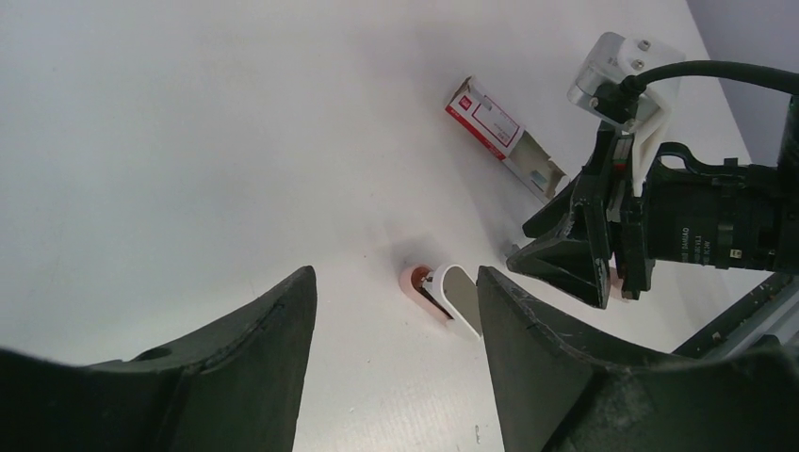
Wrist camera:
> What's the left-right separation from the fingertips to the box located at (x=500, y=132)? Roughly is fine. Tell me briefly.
Should be 87 millimeters to the right.
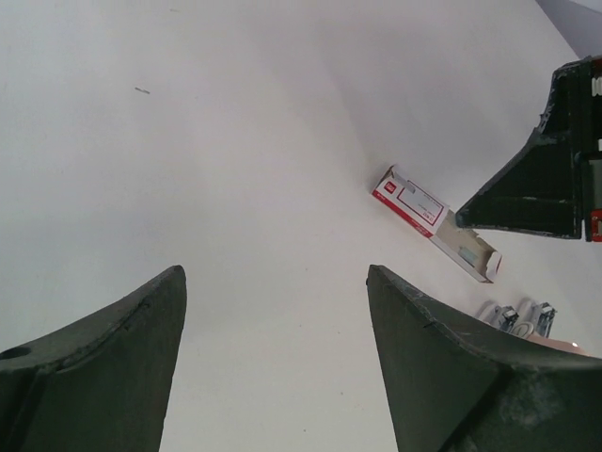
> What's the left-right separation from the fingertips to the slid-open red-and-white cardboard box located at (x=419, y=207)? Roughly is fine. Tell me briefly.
Should be 128 millimeters to the right.
